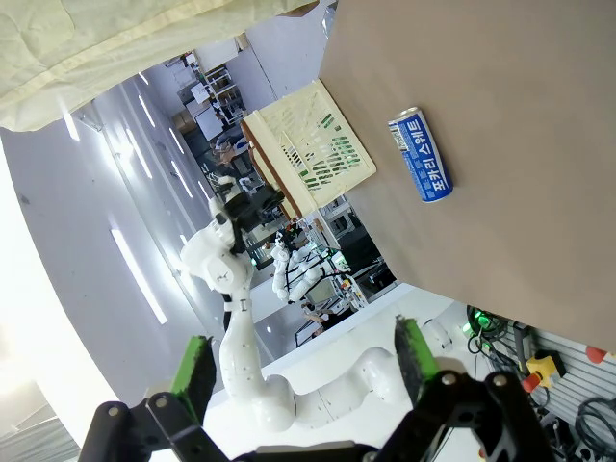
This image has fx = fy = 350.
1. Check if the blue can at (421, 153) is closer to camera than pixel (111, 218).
Yes
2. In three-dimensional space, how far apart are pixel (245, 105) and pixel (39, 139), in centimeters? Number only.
403.8
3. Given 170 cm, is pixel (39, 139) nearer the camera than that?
No
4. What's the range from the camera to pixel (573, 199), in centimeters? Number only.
27.3
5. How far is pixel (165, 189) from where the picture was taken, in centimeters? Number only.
517.3
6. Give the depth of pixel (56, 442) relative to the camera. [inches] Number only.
77.3
